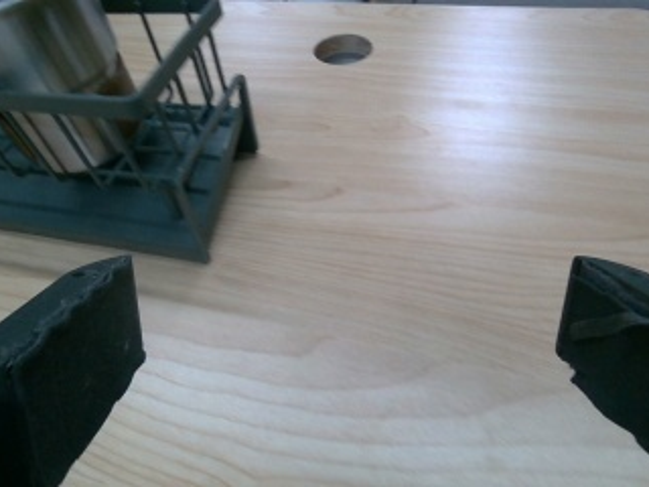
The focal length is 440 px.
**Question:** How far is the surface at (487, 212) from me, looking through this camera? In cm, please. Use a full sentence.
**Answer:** From the lens, the surface at (487, 212) is about 25.3 cm away.

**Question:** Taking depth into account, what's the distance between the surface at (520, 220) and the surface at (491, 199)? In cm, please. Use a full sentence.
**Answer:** The estimated distance from the surface at (491, 199) to the surface at (520, 220) is 2.0 cm.

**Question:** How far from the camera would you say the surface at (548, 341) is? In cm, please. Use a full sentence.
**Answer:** The surface at (548, 341) sits 20.3 cm from the camera.

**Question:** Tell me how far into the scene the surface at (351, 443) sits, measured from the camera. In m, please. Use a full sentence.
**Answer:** In camera coordinates, the surface at (351, 443) has a depth of 0.183 m.

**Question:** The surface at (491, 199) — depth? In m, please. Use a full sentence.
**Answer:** From the lens, the surface at (491, 199) is about 0.257 m away.

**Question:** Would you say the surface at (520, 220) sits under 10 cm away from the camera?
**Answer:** No.

